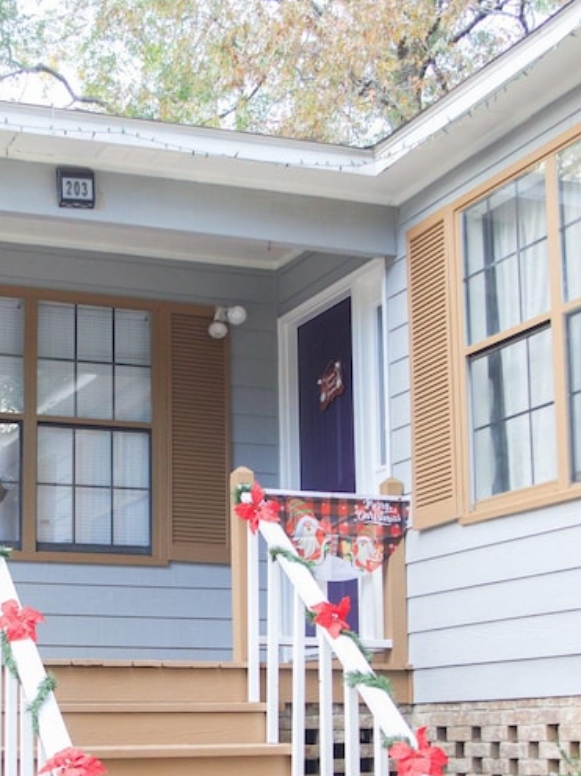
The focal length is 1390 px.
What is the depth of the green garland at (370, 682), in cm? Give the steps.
Endpoints: (345, 675), (392, 689)
Physical size ≈ 17.2 cm
Size in pixels = √((392 − 345)² + (689 − 675)²) = 49 px
Distance = focal length × physical size ÷ size in pixels = 1390 × 17.2 ÷ 49 = 487.9 cm
